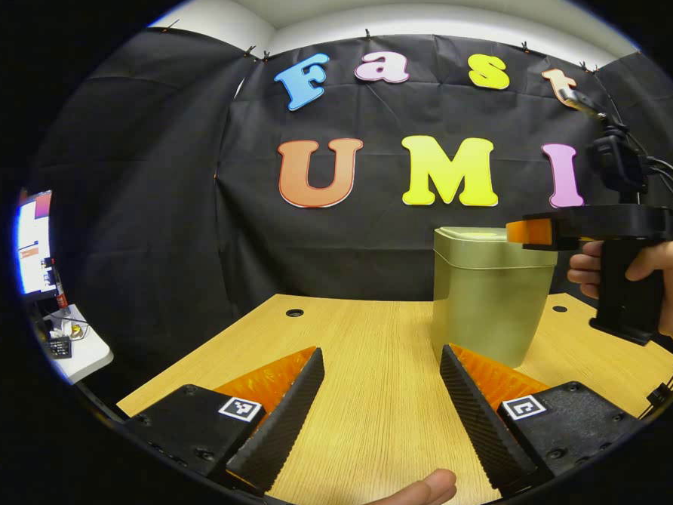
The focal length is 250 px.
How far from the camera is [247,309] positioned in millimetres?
822

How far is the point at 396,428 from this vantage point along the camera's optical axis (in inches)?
9.03

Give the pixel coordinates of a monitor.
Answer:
(33, 242)

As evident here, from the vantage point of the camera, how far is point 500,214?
0.645m

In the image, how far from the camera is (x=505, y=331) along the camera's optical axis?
0.904 ft

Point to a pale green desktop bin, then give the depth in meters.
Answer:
[488,300], 0.274 meters

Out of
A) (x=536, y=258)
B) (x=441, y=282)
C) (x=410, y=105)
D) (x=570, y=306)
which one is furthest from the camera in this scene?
(x=410, y=105)

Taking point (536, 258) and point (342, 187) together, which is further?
point (342, 187)

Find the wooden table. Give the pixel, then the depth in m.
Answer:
[367, 367], 0.382 m

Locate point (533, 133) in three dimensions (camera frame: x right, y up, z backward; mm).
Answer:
(676, 506, -551)

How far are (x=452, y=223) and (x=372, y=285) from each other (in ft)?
1.136

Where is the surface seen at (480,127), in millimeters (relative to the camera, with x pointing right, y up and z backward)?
(477, 509, -626)

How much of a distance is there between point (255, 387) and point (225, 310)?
32.15 inches

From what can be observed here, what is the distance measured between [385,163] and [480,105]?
462mm

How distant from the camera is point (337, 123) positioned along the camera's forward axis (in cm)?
72.1

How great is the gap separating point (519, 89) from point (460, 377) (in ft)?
3.640

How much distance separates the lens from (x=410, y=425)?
9.06 inches

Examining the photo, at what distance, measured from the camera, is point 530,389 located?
6.6 cm

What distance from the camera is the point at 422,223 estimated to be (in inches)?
28.16

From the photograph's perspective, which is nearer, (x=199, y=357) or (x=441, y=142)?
(x=199, y=357)
